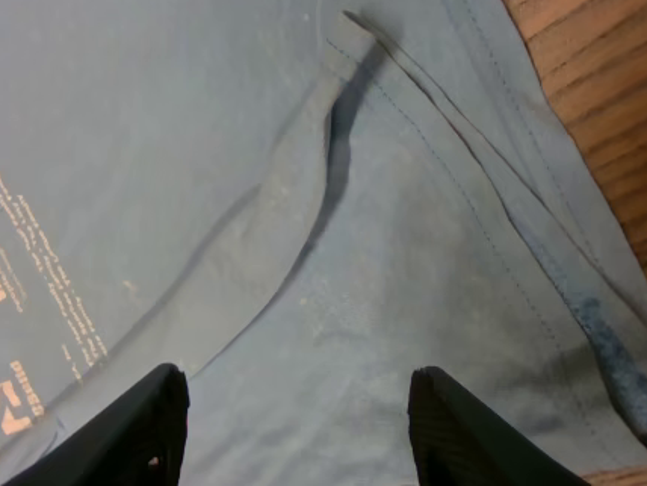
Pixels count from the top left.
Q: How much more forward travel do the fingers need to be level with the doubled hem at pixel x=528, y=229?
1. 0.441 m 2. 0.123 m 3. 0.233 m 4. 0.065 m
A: 4
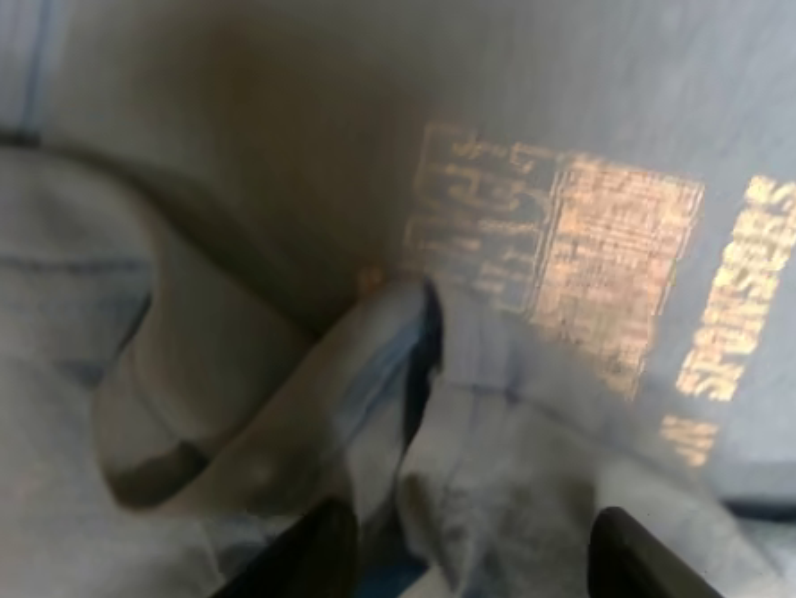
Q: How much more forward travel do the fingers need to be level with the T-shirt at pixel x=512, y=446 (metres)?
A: 0.012 m
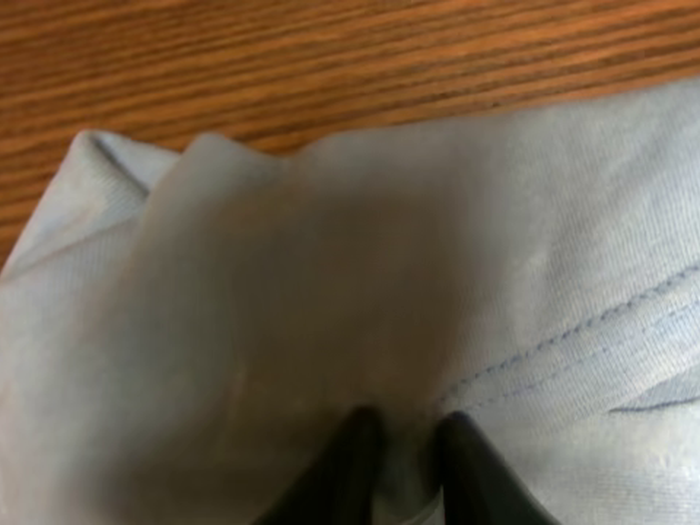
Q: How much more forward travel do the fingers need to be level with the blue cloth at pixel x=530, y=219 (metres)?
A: 0.015 m
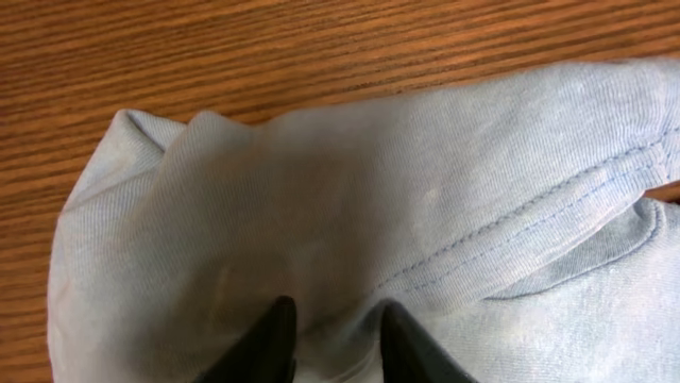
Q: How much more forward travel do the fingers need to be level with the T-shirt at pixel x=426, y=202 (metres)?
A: 0.012 m
